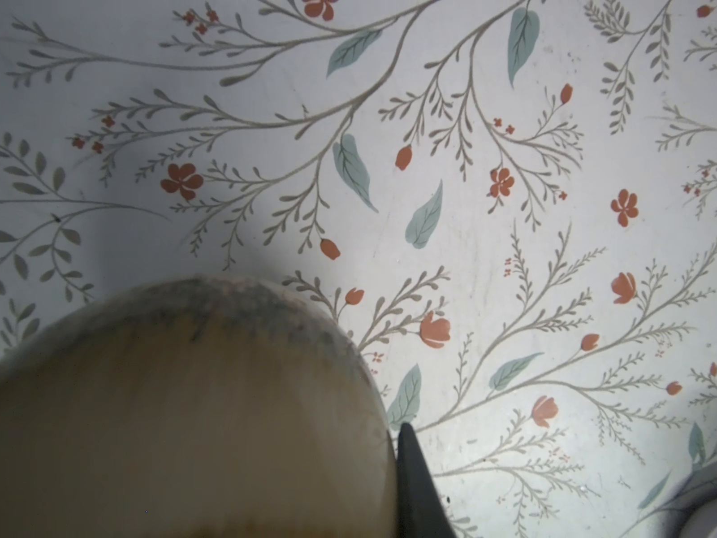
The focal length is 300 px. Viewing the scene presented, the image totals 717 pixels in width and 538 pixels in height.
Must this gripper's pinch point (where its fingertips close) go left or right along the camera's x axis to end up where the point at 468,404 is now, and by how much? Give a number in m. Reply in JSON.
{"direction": "right", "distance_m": 0.049}

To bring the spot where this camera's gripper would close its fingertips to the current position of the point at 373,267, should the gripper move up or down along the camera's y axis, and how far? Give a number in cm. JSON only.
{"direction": "up", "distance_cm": 5.2}

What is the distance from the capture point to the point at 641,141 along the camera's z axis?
14.5 centimetres

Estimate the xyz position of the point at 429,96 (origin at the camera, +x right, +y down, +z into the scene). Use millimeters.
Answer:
(33, -74, 137)

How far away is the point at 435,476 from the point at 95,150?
0.670 ft

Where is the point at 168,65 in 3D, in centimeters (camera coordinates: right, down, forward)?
(-7.6, -7.7, 12.9)

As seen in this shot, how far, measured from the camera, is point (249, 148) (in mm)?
133

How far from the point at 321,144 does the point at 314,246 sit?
1.66 inches

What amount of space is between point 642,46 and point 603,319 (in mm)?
131

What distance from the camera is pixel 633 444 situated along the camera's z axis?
0.515ft

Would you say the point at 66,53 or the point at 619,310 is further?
the point at 619,310

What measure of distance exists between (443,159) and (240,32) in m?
0.100

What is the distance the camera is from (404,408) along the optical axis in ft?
0.482

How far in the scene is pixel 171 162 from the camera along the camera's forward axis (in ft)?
0.432

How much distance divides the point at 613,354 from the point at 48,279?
0.872 feet

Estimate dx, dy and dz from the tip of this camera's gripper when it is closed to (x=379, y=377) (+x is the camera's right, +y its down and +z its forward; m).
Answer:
(0.004, -0.002, 0.051)

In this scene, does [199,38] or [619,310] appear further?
[619,310]

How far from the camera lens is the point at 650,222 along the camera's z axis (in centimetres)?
14.8

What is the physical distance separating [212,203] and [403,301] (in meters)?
0.093

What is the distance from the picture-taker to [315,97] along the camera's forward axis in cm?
13.4

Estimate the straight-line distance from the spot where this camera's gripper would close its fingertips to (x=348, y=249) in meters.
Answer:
0.076

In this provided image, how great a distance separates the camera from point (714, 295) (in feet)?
0.505

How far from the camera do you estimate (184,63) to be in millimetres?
130

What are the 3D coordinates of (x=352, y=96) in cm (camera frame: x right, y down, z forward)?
(-0.2, -7.1, 13.4)
